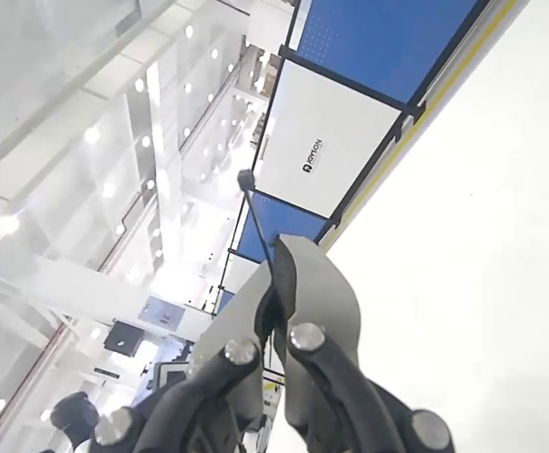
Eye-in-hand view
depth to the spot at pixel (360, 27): 225.7cm
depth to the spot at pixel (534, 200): 24.7cm
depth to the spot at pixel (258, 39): 1009.9cm
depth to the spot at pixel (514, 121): 31.9cm
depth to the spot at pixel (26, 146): 635.9cm
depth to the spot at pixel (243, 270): 475.2cm
